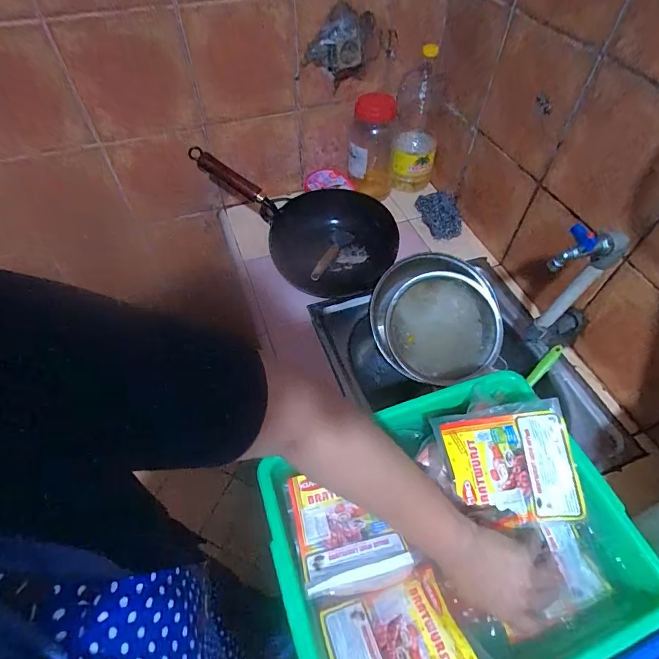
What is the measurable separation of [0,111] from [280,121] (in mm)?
550

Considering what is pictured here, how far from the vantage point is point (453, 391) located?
1.846 feet

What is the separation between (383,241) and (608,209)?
410 mm

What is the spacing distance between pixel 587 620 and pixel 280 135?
1014mm

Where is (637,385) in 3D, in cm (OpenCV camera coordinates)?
(49.4, 9.0, 64.9)

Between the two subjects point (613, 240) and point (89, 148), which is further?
point (89, 148)

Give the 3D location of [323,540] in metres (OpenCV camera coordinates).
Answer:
(-0.008, 0.241, 0.463)

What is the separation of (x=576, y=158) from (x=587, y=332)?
0.294 metres

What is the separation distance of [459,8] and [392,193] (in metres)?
0.389

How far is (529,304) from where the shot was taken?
2.698ft

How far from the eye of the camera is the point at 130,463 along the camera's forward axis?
0.269 metres

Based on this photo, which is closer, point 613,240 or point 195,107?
point 613,240

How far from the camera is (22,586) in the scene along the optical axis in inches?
6.17

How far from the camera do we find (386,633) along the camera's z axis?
423 mm

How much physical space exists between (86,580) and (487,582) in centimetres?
36.7

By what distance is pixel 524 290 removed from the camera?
0.839 metres

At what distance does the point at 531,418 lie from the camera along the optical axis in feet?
1.568

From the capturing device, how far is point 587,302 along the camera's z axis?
2.269ft

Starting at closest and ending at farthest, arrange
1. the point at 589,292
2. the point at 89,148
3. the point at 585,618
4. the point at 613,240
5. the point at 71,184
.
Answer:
the point at 585,618, the point at 613,240, the point at 589,292, the point at 89,148, the point at 71,184

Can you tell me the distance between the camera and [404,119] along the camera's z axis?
37.18 inches

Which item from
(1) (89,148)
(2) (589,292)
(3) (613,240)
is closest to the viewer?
(3) (613,240)

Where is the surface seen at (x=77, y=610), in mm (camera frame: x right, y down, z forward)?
(-106, 117, 169)

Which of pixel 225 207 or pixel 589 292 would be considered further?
pixel 225 207
